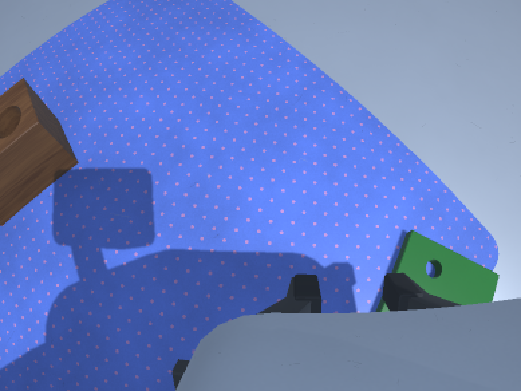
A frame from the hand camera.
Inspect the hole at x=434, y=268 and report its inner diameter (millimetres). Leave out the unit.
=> 10
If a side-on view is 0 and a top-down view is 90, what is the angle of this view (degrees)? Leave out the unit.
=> 70
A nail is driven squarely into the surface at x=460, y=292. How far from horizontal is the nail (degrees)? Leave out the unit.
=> 90
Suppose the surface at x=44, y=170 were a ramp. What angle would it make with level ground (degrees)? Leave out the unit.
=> 90
